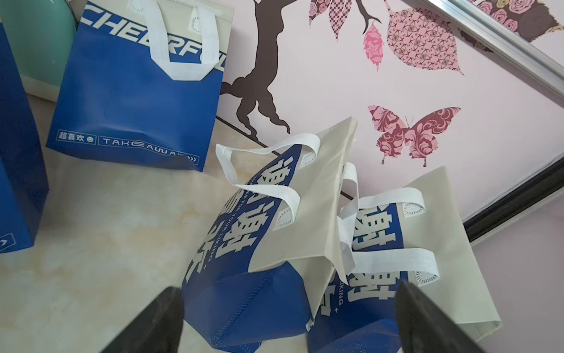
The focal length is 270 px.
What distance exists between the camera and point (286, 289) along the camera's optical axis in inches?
10.98

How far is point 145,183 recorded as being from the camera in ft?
1.493

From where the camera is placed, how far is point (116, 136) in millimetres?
352

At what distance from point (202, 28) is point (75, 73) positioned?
176 mm

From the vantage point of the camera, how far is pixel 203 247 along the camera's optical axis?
359 mm

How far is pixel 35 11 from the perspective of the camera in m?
0.361

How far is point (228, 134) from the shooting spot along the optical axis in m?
0.615

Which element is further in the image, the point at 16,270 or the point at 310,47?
the point at 310,47

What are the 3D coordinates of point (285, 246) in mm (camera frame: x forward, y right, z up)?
(228, 3, -53)

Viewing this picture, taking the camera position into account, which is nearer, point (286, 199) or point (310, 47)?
point (286, 199)

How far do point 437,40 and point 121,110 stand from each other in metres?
0.527

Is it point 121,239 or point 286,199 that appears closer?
point 286,199

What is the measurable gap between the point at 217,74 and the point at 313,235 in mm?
304

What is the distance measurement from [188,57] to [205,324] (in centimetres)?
33.7

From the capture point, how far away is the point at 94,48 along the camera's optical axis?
1.124 feet

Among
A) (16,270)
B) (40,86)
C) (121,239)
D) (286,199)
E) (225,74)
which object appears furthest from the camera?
(225,74)

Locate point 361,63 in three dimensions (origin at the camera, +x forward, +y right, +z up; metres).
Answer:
(0.512, 0.160, 0.213)

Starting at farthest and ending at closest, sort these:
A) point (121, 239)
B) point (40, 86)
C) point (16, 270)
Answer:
point (40, 86)
point (121, 239)
point (16, 270)

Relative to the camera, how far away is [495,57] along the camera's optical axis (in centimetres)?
44.8

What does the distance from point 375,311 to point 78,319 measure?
1.110 feet

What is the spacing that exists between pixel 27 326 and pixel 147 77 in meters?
0.294

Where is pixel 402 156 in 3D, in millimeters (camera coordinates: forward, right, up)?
(608, 280, 46)

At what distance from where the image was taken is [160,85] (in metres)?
0.373
